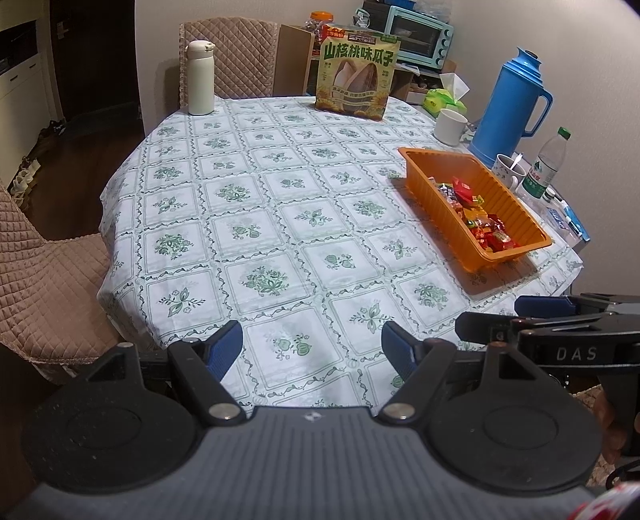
* **the blue thermos jug range from camera:** 0.576m
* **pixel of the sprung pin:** not in frame
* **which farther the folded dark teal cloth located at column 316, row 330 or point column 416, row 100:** not in frame
* **green-patterned tablecloth pixel:** column 280, row 224
* **white flask visible:** yes
